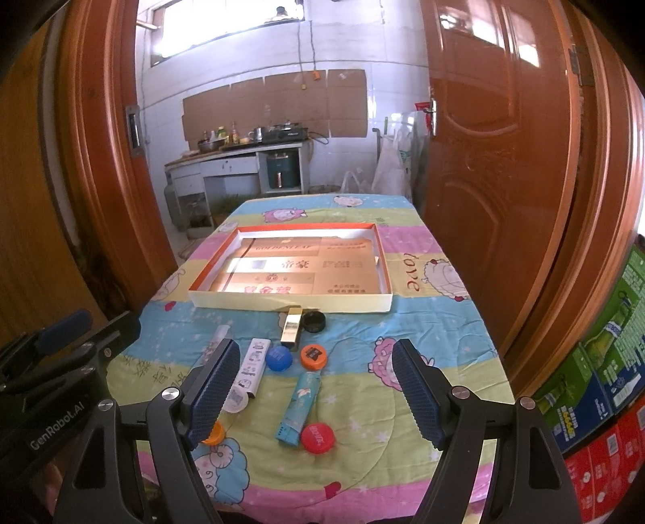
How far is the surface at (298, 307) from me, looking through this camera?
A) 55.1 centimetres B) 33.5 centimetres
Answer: B
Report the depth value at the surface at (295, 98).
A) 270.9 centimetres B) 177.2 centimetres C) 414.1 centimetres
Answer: B
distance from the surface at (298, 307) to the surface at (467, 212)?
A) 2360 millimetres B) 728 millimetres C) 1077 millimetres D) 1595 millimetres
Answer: B
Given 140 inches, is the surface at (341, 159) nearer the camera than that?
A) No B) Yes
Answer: B
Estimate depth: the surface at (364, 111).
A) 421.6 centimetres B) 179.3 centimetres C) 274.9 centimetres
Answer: B
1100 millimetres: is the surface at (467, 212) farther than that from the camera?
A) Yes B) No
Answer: B
